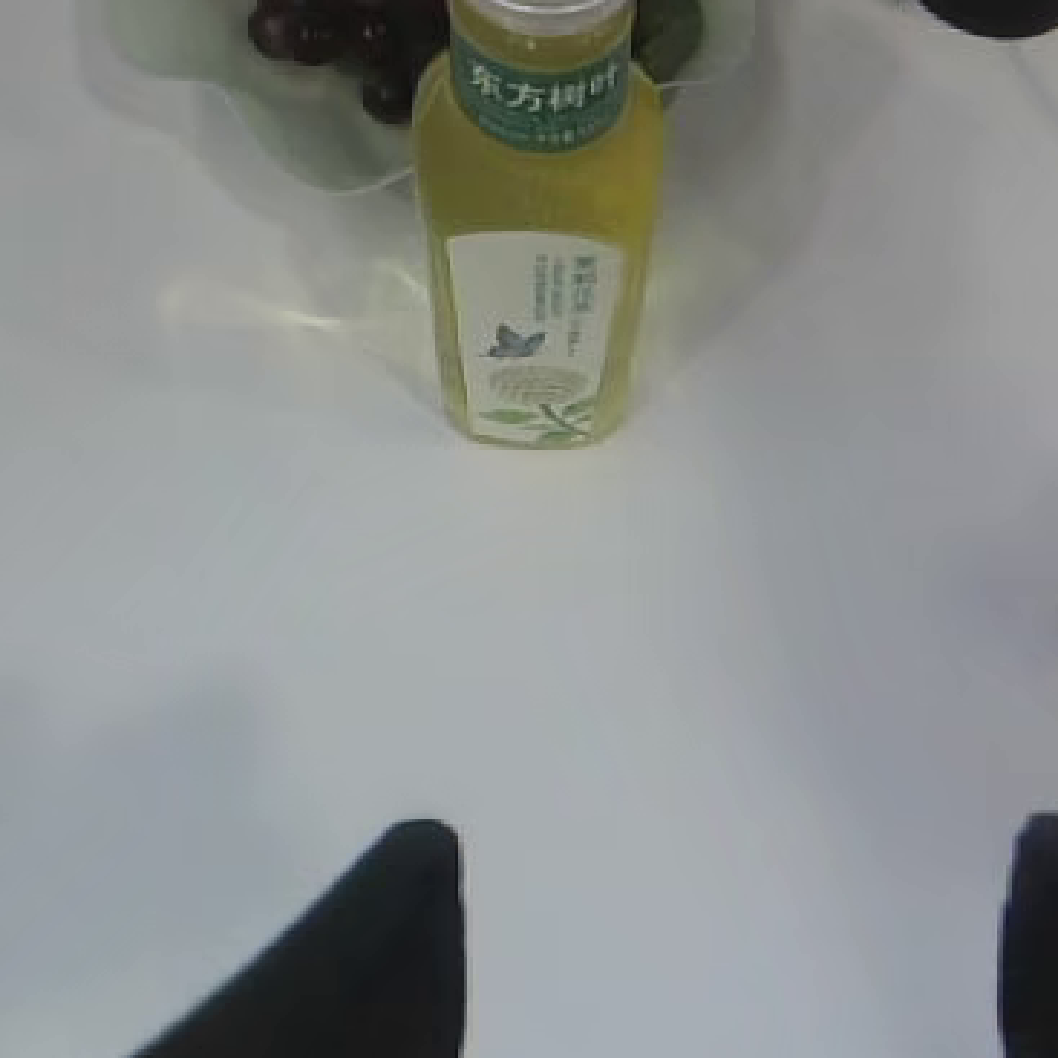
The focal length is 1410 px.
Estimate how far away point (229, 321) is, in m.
0.461
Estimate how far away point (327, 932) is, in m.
0.096
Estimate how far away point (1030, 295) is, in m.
0.505
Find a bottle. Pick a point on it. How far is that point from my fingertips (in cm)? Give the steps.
Where the fingertips would meet: at (737, 915), depth ≈ 12.0 cm
Bottle: at (540, 119), depth ≈ 31.4 cm
Forward = object depth − fingertip depth = 31.4 − 12.0 = 19.4 cm
Right of the fingertips ≈ -4.0 cm
Down from the fingertips ≈ -12.5 cm
Straight-line distance = √(forward² + right² + down²) = √(19.4² + (-4.0)² + (-12.5)²) = 23.4 cm
